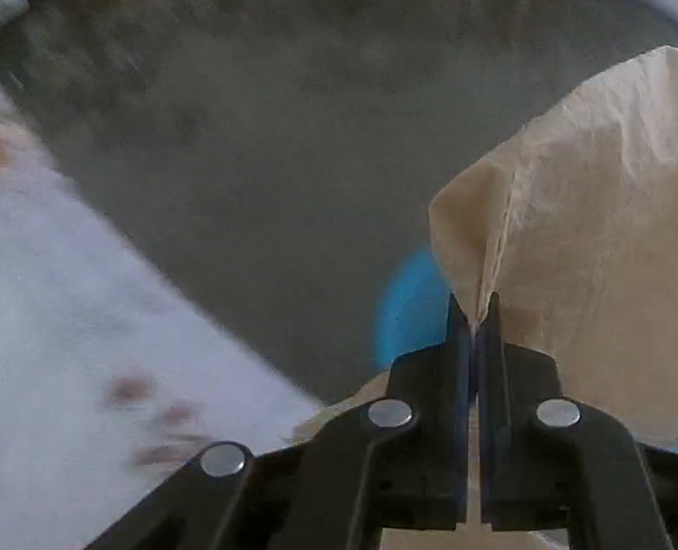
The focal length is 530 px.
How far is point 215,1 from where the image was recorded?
110.9 cm

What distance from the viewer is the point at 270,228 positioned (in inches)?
33.06

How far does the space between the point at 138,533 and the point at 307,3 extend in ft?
3.95

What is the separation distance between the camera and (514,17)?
93.0 centimetres

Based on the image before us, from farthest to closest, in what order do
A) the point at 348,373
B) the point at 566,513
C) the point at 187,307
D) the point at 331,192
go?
1. the point at 331,192
2. the point at 348,373
3. the point at 187,307
4. the point at 566,513

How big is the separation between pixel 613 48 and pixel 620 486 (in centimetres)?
120.9

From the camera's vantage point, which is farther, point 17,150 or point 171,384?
point 17,150

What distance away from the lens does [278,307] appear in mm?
783

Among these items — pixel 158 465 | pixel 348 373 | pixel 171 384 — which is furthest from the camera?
pixel 348 373

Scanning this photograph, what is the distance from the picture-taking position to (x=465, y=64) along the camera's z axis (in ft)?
3.21

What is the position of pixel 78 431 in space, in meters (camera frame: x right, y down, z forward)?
(-0.125, 0.076, 0.222)

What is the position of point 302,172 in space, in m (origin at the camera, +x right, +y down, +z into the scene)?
(-0.064, -0.168, 0.883)

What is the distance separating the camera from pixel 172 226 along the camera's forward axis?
0.85 metres

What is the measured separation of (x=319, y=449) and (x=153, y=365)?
0.18 meters

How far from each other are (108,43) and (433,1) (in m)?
0.76

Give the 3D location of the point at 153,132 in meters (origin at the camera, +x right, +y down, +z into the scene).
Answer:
(-0.360, -0.248, 0.939)

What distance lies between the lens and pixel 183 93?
0.98 m

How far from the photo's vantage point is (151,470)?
21.4 cm

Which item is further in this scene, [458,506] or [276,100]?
[276,100]

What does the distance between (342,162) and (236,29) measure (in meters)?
0.44

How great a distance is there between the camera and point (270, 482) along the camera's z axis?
0.268ft

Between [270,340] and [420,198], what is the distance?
0.33 m
